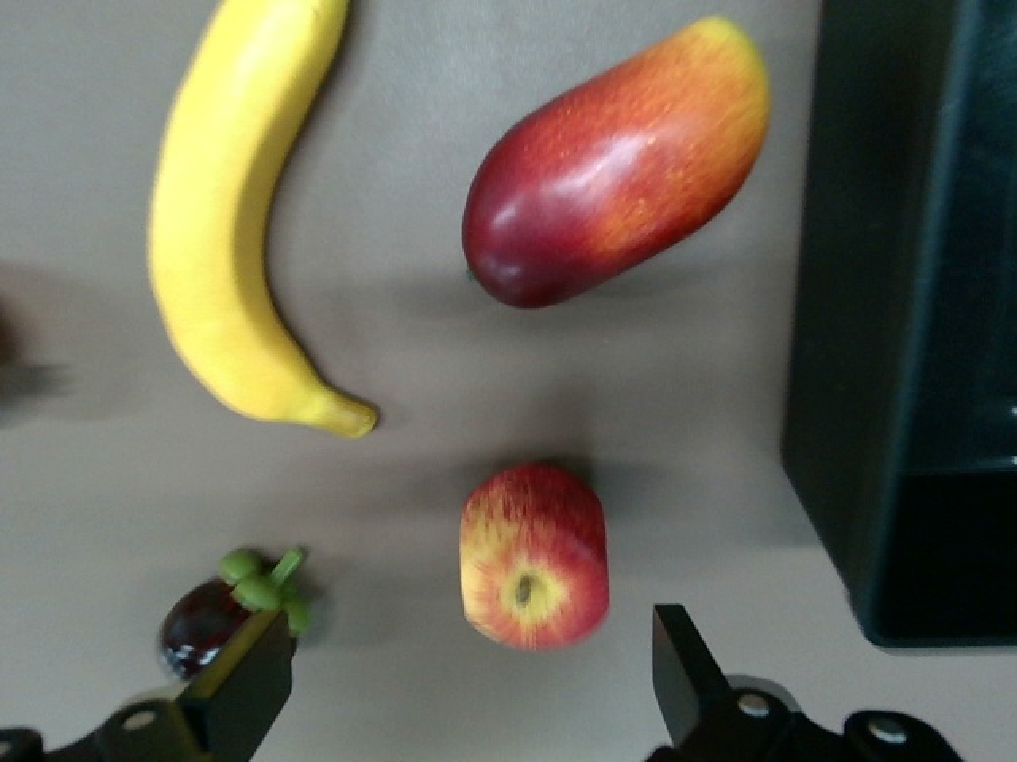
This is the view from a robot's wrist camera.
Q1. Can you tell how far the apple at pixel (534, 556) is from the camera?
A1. Around 0.241 m

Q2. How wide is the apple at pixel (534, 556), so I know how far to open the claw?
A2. Around 0.059 m

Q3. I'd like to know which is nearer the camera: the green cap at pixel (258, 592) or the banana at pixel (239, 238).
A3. The banana

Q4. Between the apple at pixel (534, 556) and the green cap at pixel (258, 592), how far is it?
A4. Around 0.141 m

